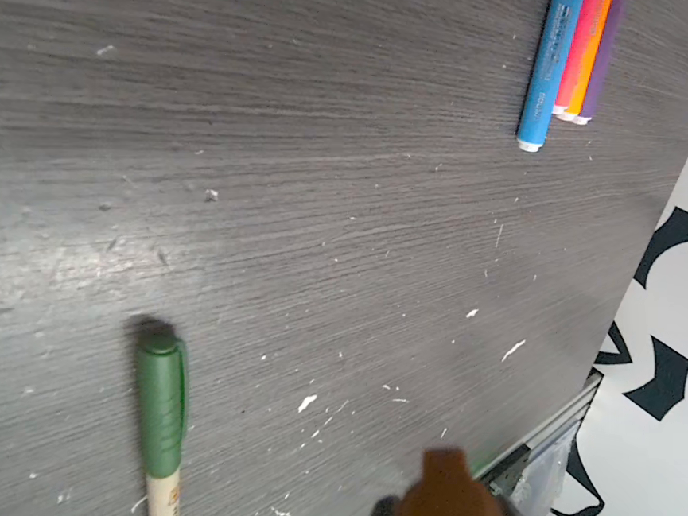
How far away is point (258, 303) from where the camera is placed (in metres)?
0.23

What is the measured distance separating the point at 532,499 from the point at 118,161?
711 millimetres

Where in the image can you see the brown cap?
(448, 514)

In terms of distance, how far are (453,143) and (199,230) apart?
0.13 meters

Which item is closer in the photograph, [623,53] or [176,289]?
[176,289]

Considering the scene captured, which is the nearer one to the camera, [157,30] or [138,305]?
[157,30]

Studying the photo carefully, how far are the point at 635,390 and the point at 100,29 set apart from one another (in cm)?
75.7

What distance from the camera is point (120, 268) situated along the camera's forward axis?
18.0 centimetres

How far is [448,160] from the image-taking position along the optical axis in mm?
264

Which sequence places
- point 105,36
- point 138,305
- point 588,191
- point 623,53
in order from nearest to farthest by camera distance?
point 105,36 < point 138,305 < point 623,53 < point 588,191

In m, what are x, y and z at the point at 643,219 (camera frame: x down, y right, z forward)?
(-0.039, 0.332, 0.541)

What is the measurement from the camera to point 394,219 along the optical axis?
0.26 m

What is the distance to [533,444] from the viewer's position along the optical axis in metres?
0.62

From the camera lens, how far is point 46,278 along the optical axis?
16.8 cm

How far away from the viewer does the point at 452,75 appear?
9.27 inches

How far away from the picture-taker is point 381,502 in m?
0.09

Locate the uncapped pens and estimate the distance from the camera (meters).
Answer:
(568, 16), 0.252 meters

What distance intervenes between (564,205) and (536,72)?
5.50 inches

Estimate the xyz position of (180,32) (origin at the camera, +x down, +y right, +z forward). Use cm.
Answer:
(-6.0, -4.4, 15.7)
